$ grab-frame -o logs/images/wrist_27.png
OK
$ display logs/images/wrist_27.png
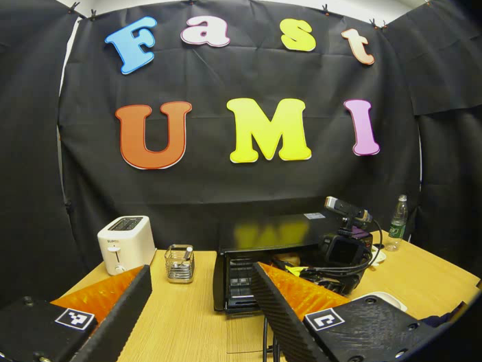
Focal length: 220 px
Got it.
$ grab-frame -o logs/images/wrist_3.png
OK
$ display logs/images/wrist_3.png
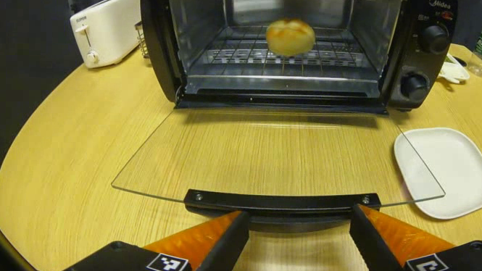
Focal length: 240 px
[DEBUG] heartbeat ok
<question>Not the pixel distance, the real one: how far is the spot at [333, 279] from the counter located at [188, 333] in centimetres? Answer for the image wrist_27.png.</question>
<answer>29.3 cm.</answer>
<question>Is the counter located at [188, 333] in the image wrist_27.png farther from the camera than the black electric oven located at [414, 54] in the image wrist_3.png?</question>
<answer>Yes.</answer>
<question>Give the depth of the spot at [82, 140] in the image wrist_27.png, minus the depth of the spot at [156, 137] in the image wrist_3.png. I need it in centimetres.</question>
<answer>40.4 cm.</answer>
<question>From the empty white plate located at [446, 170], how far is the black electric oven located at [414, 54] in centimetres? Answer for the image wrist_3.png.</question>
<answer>15.4 cm.</answer>
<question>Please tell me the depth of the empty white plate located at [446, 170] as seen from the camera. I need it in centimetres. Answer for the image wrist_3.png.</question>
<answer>17.9 cm.</answer>
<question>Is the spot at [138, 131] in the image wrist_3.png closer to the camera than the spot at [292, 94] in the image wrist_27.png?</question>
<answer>Yes.</answer>
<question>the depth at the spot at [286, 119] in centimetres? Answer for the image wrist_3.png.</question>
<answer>28.3 cm.</answer>
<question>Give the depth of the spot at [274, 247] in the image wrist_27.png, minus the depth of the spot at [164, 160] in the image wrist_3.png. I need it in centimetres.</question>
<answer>11.0 cm.</answer>
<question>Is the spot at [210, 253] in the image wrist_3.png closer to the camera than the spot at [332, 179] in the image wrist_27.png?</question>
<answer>Yes.</answer>
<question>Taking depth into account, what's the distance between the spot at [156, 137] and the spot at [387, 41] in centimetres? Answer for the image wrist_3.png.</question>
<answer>30.8 cm.</answer>
